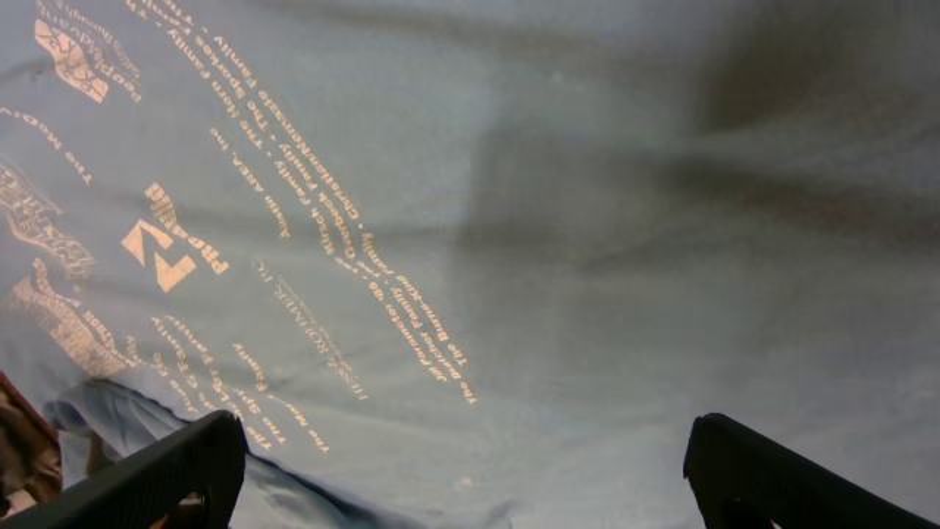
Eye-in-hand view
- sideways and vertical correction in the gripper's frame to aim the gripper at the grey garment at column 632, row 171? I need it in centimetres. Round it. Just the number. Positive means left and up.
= -5, 4
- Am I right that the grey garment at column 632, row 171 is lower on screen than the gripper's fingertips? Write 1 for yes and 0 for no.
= 0
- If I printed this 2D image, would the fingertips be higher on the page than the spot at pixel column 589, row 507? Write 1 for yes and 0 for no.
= 1
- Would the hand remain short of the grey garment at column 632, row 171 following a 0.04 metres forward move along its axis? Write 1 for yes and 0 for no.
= 1
